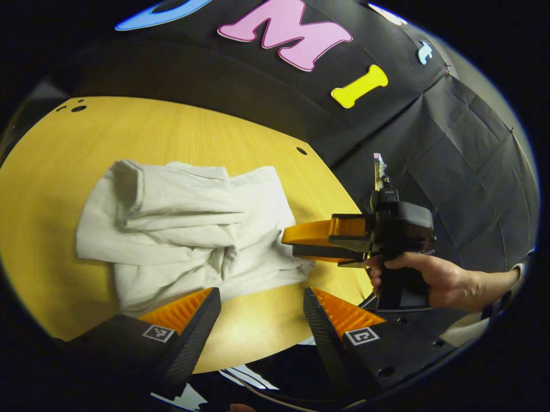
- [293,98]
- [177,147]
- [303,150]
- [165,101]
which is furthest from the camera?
[303,150]

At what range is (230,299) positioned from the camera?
0.188 m

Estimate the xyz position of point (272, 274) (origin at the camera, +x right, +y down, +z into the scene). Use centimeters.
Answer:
(-0.2, 10.9, 23.8)

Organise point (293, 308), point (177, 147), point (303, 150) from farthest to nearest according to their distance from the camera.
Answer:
point (303, 150) → point (177, 147) → point (293, 308)

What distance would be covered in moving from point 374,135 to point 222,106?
80.2cm

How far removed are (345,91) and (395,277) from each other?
0.754 meters

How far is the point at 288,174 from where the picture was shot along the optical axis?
1.634 feet

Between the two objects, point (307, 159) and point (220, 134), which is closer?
point (220, 134)

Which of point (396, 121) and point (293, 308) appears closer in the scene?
point (293, 308)

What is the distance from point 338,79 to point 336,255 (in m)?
0.697

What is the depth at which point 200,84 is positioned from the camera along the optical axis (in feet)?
1.395

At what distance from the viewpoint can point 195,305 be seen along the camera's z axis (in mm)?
97

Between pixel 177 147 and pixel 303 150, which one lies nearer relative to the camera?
pixel 177 147

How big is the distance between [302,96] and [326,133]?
0.273 m

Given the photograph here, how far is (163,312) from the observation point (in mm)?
80

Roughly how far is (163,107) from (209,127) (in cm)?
18.6

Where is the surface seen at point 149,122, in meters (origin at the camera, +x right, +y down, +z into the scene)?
(-0.306, -0.239, 0.332)

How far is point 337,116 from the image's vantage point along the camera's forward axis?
0.696 m

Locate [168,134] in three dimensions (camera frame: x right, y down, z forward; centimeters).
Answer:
(-24.5, -19.3, 34.6)

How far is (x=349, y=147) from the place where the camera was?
36.44 inches

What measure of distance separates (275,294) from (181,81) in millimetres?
673

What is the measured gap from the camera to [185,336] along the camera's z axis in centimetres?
6.0

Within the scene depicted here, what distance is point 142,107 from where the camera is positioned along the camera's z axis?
14.05 inches
